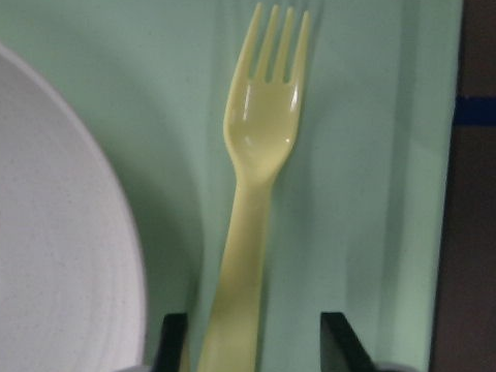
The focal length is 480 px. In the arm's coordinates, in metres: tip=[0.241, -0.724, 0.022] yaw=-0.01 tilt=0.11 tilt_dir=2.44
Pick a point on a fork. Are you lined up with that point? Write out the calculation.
Fork: pixel (262, 111)
Spot straight below the gripper: (254, 328)
Offset right in the image ≈ 0.004 m
Offset up in the image ≈ 0.078 m
Image right, in the arm's axes = (cos(yaw), sin(yaw)) = (cos(-0.01), sin(-0.01)) = (1.000, -0.010)
Image up, in the arm's axes = (-sin(yaw), cos(yaw)) = (0.010, 1.000)
Move = offset right * image right + offset up * image up = 0.004 * (1.000, -0.010) + 0.078 * (0.010, 1.000) = (0.005, 0.078) m
Goal = tip + move = (0.241, -0.724) + (0.005, 0.078) = (0.246, -0.646) m
Distance to move = sqrt(0.005^2 + 0.078^2) = 0.078 m
Lined up (within 0.02 m)? 0.078 >= 0.02, so no
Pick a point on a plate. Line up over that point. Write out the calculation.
Plate: pixel (14, 262)
Spot straight below the gripper: (254, 328)
Offset right in the image ≈ -0.088 m
Offset up in the image ≈ 0.025 m
Image right, in the arm's axes = (cos(yaw), sin(yaw)) = (cos(-0.01), sin(-0.01)) = (1.000, -0.010)
Image up, in the arm's axes = (-sin(yaw), cos(yaw)) = (0.010, 1.000)
Move = offset right * image right + offset up * image up = -0.088 * (1.000, -0.010) + 0.025 * (0.010, 1.000) = (-0.088, 0.026) m
Goal = tip + move = (0.241, -0.724) + (-0.088, 0.026) = (0.153, -0.698) m
Distance to move = sqrt((-0.088)^2 + 0.026^2) = 0.092 m
Already lined up (within 0.02 m)? 0.092 >= 0.02, so no
